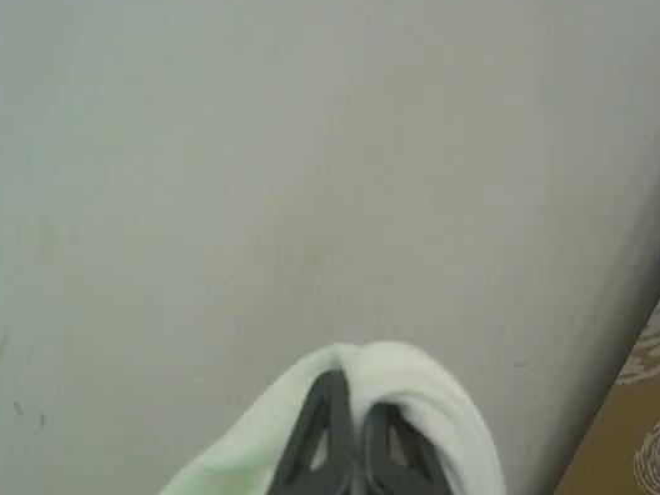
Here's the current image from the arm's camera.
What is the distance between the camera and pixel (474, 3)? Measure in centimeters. I'd say 55 centimeters.
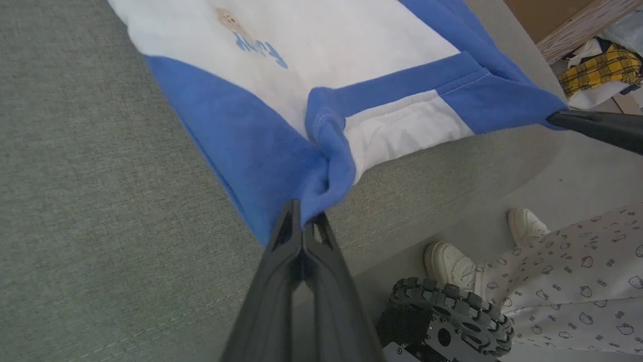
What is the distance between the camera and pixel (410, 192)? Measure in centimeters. I'd say 26 centimeters.
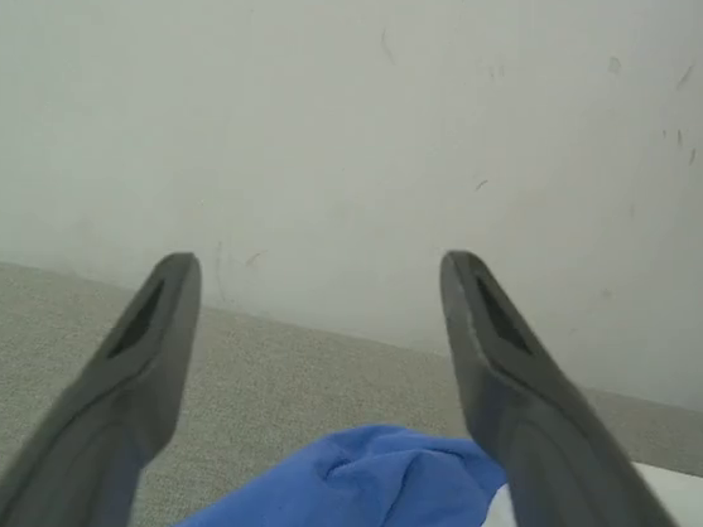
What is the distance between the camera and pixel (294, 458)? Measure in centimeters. I'd say 30 centimeters.
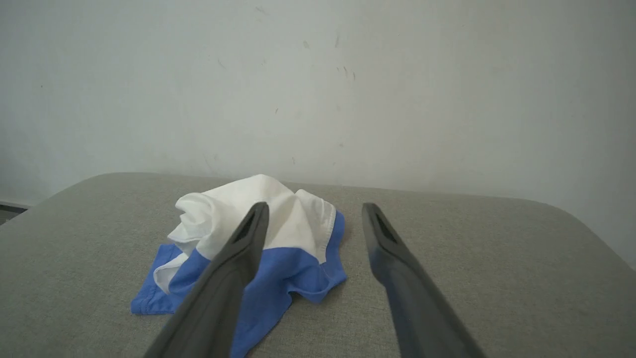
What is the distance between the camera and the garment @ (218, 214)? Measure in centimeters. I'd say 23 centimeters.
